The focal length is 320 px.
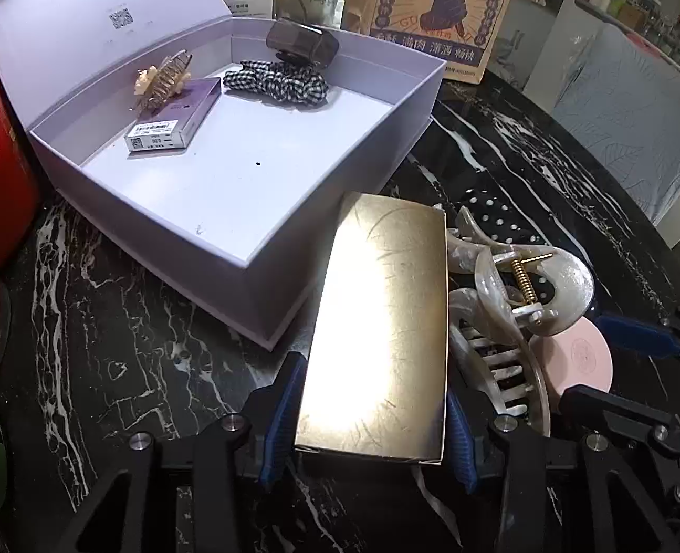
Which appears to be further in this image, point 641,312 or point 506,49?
point 506,49

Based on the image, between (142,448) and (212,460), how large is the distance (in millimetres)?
22

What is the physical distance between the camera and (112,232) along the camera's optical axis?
14.1 cm

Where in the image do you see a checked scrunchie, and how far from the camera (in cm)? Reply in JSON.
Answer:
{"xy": [278, 80], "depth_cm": 20.9}

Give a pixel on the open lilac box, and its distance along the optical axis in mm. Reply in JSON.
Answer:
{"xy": [262, 196], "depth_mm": 174}

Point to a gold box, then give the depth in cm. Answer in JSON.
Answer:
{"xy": [383, 322], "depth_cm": 10.5}

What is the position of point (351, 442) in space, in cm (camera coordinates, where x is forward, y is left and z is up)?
(8.7, -0.3, -4.9)

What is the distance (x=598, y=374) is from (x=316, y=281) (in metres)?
0.145

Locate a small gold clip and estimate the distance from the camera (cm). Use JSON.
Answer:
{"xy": [163, 75], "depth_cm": 18.0}

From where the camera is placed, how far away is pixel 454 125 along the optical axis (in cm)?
24.5

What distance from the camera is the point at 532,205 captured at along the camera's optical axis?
7.89 inches

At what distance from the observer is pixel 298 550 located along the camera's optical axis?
8.9cm

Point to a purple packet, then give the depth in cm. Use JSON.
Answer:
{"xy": [178, 117], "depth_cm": 18.8}

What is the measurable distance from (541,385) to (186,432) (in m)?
0.145

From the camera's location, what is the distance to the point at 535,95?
128.7 centimetres

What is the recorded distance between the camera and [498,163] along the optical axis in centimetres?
22.2

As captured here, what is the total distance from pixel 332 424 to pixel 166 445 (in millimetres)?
50

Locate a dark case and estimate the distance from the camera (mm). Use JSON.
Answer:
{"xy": [304, 43], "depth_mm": 195}

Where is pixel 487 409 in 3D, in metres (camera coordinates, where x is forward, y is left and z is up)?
(0.083, -0.043, -0.040)

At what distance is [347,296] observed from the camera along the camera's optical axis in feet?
0.356

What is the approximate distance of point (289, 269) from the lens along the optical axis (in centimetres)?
11.4

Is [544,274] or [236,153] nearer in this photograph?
[544,274]
